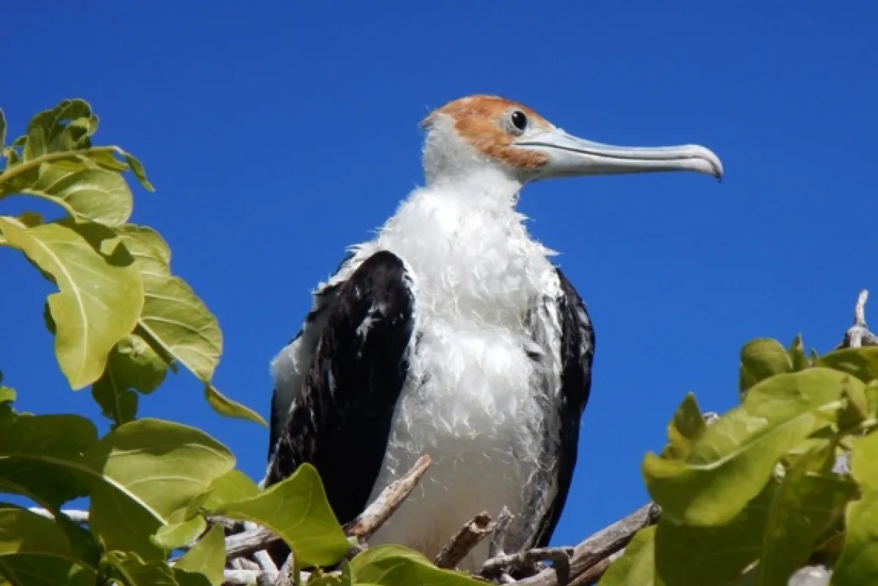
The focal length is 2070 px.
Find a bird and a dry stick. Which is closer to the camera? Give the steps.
Bird: at (452, 340), depth ≈ 104.9 cm
Dry stick: at (352, 528), depth ≈ 83.4 cm
Comparison: 83.4 < 104.9
Closer: dry stick
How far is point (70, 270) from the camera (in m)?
0.64
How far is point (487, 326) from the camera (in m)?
1.06
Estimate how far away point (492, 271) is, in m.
1.07
